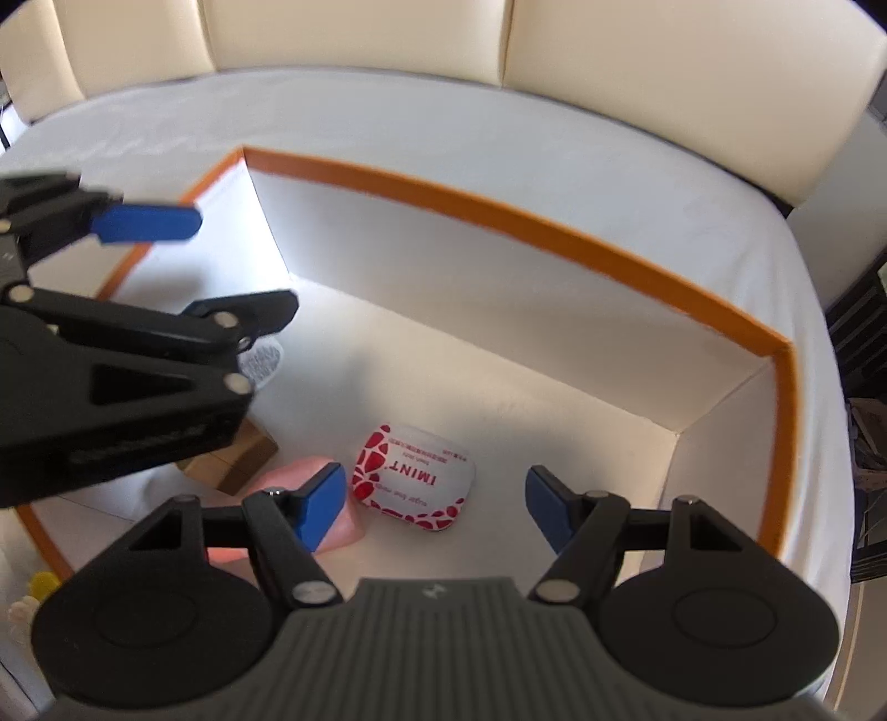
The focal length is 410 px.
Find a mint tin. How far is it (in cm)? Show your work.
Position in the image: (416, 477)
Edge pixels: (358, 455), (467, 497)
Apparent span = sqrt((467 - 358)**2 + (497 - 455)**2) = 117 px
True span ~ 6.1 cm
Distance from the camera = focal length * true span / apparent span = 410 * 6.1 / 117 = 21.4 cm
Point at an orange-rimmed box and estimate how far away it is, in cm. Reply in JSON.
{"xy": [554, 228], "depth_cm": 17.0}
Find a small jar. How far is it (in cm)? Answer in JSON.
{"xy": [263, 361], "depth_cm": 25.4}
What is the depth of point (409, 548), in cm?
21.3
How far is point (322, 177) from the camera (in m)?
0.198
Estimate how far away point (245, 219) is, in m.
0.220
